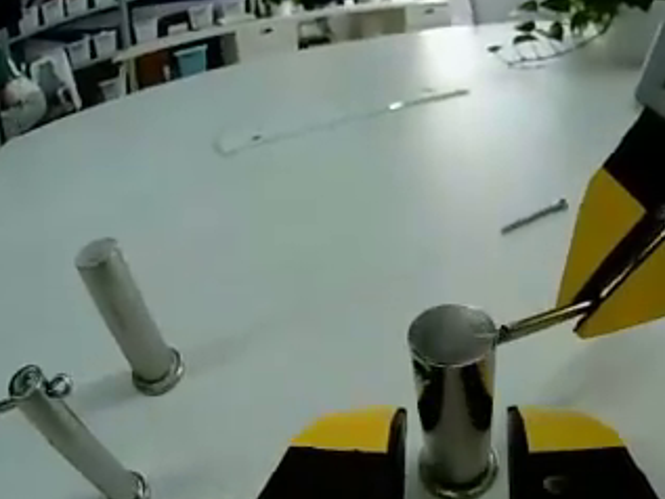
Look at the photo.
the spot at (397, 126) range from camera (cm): 41.2
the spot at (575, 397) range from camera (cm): 13.7
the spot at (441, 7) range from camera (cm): 280.0
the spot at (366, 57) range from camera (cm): 78.3
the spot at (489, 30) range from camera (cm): 101.3
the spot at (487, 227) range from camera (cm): 24.2
